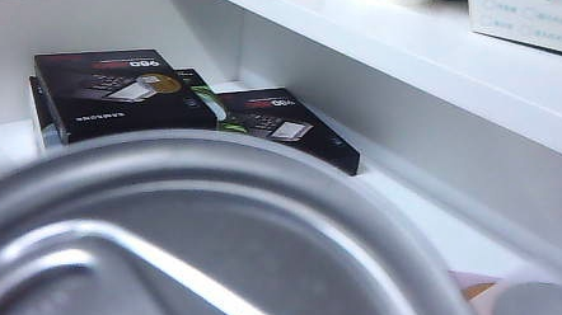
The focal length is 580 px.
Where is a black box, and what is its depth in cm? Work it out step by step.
Position in the image: (108, 92)
Edges: (47, 99), (186, 86)
Apparent size = √((186 - 47)² + (99 - 86)²) = 140 px
Actual size ≈ 9.9 cm
Distance from the camera = focal length · actual size / apparent size = 580 · 9.9 / 140 = 41.0 cm
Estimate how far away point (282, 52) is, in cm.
59.1
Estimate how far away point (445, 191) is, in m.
0.470
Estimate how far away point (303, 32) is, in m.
0.384
